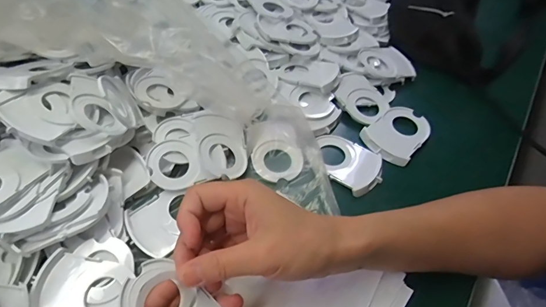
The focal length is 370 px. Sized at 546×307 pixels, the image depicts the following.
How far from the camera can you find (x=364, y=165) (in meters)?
0.392

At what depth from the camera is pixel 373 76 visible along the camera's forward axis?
464 mm

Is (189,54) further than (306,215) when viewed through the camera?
Yes

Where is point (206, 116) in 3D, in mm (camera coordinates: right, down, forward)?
(-70, -39, 379)

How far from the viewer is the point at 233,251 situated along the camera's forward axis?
0.802 ft

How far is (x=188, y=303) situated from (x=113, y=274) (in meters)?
0.081

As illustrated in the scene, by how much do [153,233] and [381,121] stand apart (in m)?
0.275

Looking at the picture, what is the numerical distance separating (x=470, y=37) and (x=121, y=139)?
0.451m

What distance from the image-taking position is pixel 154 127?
0.374m

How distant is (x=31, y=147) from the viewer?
301 mm

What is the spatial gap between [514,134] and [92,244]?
0.456m

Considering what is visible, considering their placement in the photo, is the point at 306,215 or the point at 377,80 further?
the point at 377,80

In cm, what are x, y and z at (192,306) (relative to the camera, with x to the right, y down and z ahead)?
(-5.7, 10.8, 25.4)

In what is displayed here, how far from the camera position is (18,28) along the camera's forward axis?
32.3cm

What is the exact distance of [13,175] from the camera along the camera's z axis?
0.290 metres

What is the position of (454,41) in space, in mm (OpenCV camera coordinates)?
(229, -143, 483)

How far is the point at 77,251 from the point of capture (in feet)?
0.973

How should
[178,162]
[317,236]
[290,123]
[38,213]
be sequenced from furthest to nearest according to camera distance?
[290,123]
[178,162]
[38,213]
[317,236]

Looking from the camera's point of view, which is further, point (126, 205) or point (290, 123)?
point (290, 123)

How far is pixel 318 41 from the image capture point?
0.478 metres

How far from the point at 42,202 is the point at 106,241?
6.1 cm

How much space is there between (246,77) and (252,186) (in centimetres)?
20.1

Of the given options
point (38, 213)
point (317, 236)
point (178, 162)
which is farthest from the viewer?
point (178, 162)
